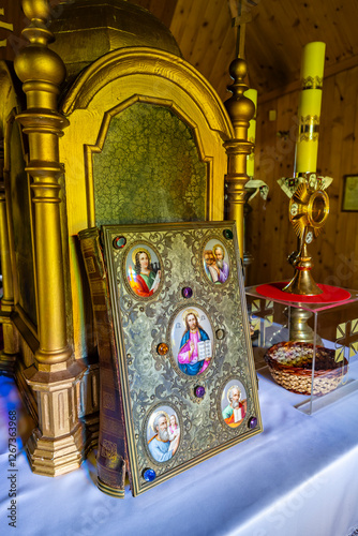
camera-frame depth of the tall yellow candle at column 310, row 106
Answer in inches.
34.9 inches
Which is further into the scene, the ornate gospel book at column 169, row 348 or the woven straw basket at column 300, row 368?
The woven straw basket
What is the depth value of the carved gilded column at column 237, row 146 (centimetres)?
84.7 centimetres
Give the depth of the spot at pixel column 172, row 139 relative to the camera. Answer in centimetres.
78.2 centimetres
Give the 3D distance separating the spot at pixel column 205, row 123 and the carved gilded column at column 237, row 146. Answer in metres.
0.074 metres
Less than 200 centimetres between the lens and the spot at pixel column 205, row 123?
Yes
